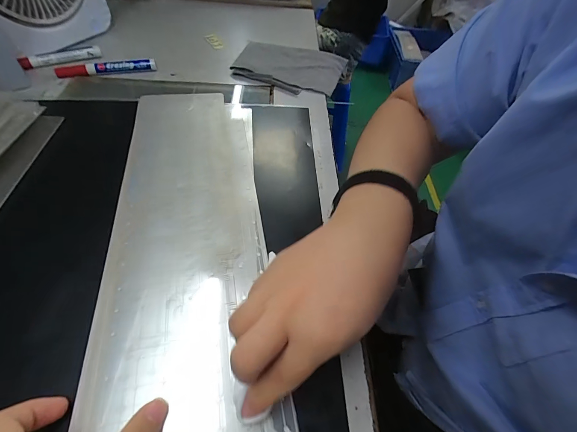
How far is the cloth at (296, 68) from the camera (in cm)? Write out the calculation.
Edge pixels: (233, 62), (341, 77)
Physical size ≈ 18.1 cm
Apparent size = √((341 - 233)² + (77 - 62)²) = 109 px
Focal length ≈ 300 px
Depth = focal length × physical size / apparent size = 300 × 18.1 / 109 = 49.8 cm
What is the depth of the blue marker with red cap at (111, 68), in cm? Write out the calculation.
Edge pixels: (54, 72), (155, 65)
Physical size ≈ 15.3 cm
Apparent size = √((155 - 54)² + (72 - 65)²) = 101 px
Depth = focal length × physical size / apparent size = 300 × 15.3 / 101 = 45.4 cm
